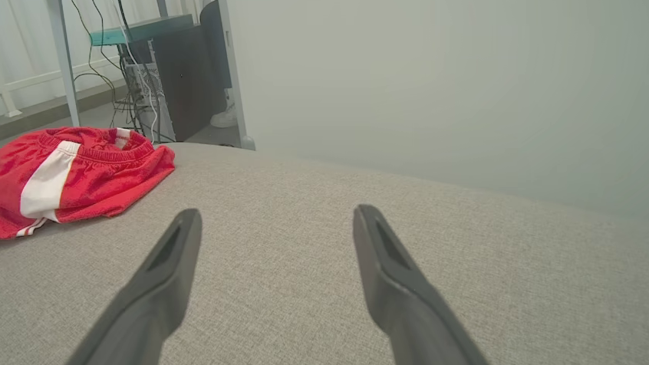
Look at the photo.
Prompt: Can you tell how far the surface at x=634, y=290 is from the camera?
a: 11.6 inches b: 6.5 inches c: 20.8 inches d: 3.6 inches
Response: a

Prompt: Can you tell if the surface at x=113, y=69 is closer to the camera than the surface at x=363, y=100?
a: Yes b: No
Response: b

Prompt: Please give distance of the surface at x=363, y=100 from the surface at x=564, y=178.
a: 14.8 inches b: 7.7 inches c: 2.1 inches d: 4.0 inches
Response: a

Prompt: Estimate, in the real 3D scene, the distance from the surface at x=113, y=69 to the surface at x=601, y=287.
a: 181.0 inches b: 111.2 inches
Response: b

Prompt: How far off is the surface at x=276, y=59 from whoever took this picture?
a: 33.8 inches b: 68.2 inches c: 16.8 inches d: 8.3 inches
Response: a

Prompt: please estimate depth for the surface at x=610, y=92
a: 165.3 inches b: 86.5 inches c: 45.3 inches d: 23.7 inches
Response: d

